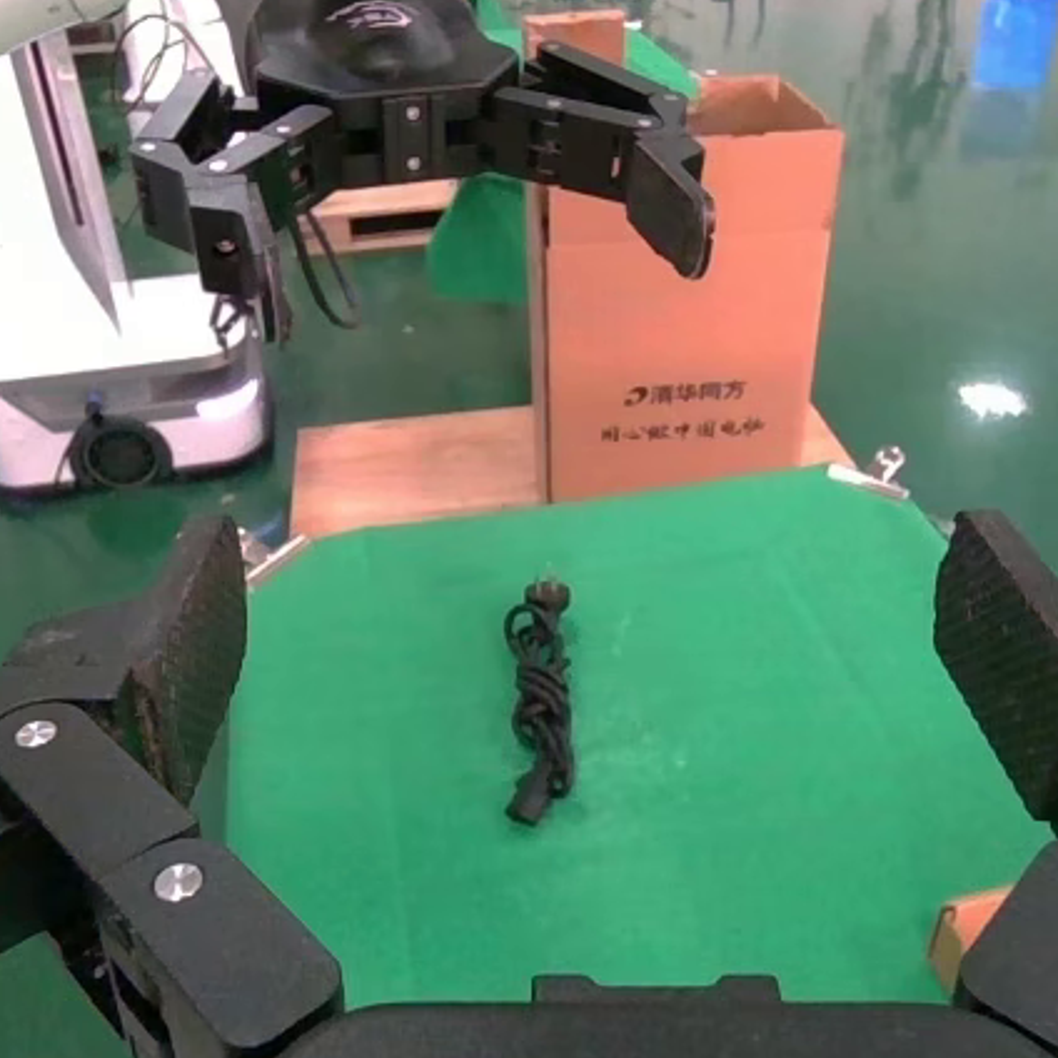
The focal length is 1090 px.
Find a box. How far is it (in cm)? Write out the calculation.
Pixel: (679, 358)
Edges: (542, 285), (822, 292)
Size in the image = √((822 − 542)² + (292 − 285)²) = 280 px
Physical size ≈ 39.3 cm
Depth = focal length × physical size ÷ size in the image = 1090 × 39.3 ÷ 280 = 153.0 cm
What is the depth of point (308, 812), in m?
0.71
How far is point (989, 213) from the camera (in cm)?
309.0
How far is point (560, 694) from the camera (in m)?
0.77
